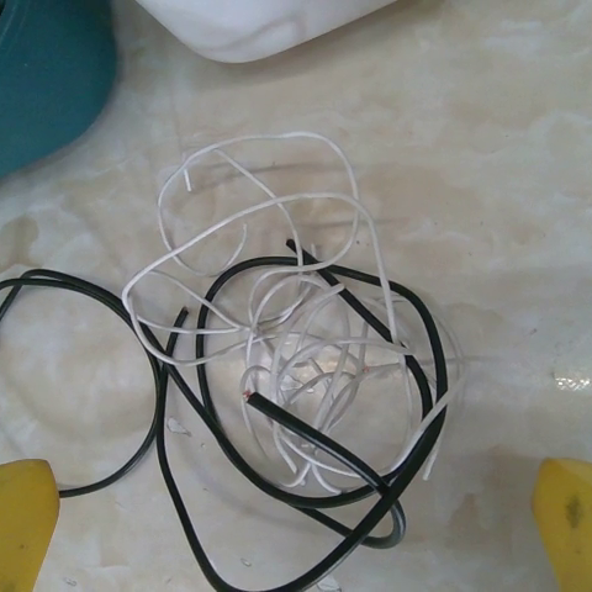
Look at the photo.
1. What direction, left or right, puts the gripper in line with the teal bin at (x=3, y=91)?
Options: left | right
left
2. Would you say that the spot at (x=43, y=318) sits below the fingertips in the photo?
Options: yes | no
no
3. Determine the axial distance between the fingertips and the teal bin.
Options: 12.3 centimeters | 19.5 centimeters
12.3 centimeters
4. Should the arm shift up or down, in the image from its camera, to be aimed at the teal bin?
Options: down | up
up
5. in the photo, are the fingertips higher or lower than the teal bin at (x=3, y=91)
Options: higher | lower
lower
